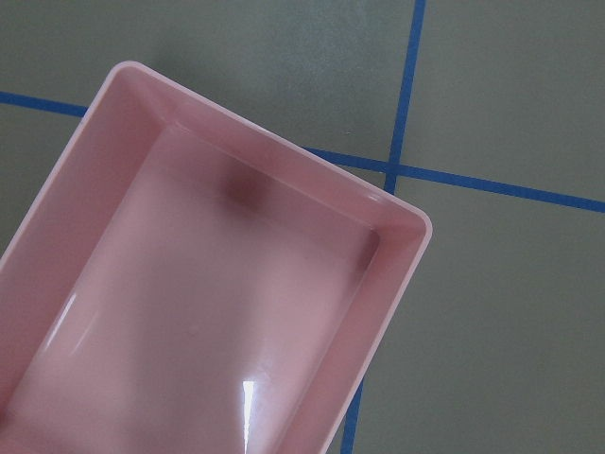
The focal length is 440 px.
**Depth estimate for point <521, 113>, please. [inches]**
16.1 inches

**Compute the depth of point <512, 304> in camera coordinates. [inches]**
15.5 inches

**How far away from the viewer does point <394, 58> sit? [inches]**
16.1 inches

**please estimate depth for point <59, 357>
[inches]**
14.5 inches

**distance from camera to point <412, 289>? [inches]**
15.4 inches

**What's the distance from my viewpoint to point <127, 186>? [inches]**
14.8 inches

**What's the camera's distance to point <173, 60>? [inches]**
15.8 inches

**Estimate how far point <173, 60> lies from point <59, 357> in the physical scene. [inches]**
11.0 inches

